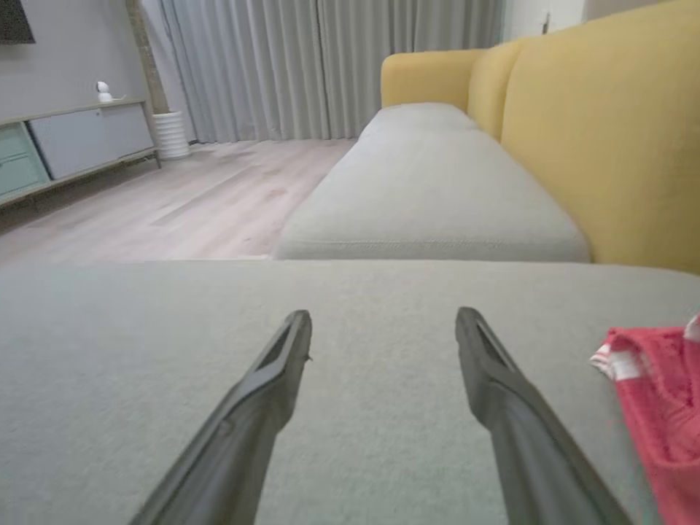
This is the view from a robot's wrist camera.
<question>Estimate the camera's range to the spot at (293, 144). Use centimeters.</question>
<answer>354.2</answer>
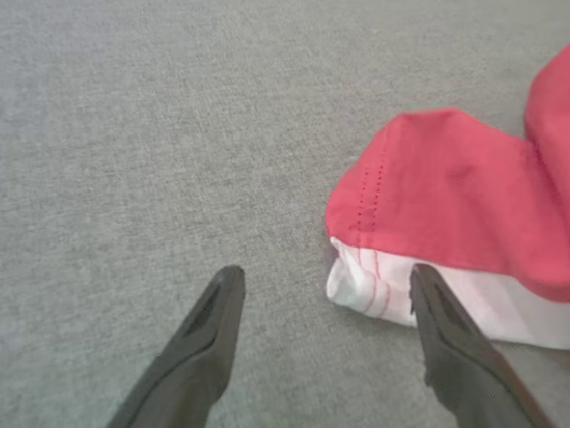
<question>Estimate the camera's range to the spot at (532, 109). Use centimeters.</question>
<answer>13.1</answer>
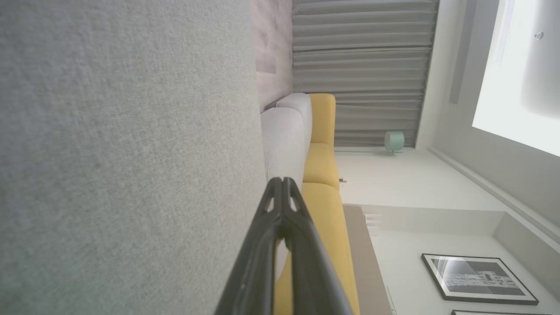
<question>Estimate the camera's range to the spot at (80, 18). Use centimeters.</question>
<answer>10.1</answer>
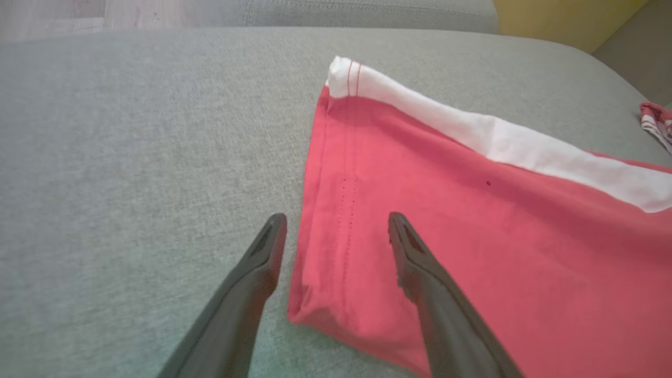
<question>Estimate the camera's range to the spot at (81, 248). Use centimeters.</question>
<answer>9.9</answer>
